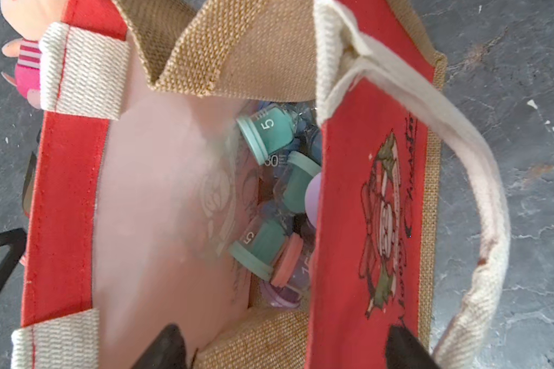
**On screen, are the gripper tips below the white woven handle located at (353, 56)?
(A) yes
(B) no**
A

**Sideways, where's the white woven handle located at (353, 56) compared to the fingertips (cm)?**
Right 1.6 cm.

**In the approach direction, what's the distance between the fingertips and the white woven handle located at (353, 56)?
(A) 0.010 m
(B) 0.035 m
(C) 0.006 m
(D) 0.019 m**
B

